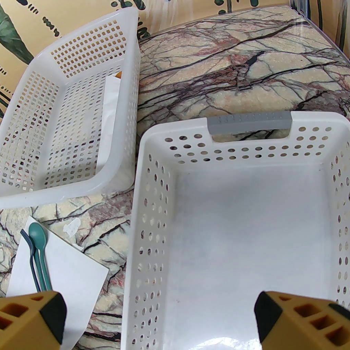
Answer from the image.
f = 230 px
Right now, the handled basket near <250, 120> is 15.7 cm from the gripper tips.
